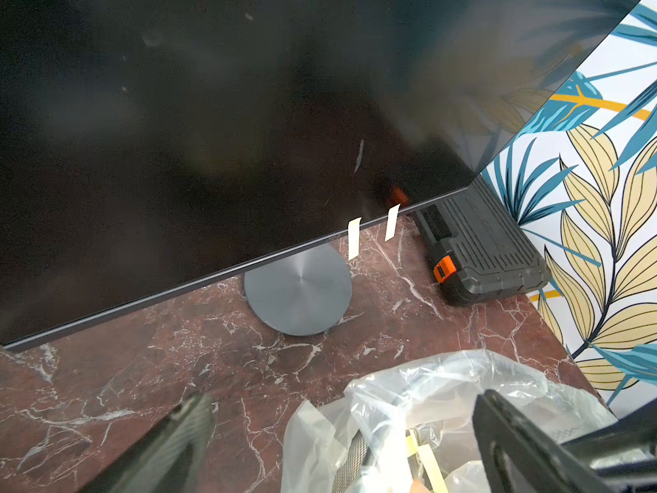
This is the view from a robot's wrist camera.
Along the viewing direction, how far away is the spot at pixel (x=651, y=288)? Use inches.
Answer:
19.7in
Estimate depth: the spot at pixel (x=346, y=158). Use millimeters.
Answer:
243mm
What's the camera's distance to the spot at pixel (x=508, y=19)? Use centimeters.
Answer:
20.7cm
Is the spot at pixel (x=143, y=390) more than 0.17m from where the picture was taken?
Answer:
Yes
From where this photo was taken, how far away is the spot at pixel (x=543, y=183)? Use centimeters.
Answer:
64.9cm
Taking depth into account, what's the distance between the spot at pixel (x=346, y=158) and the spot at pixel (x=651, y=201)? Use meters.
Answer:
0.635m
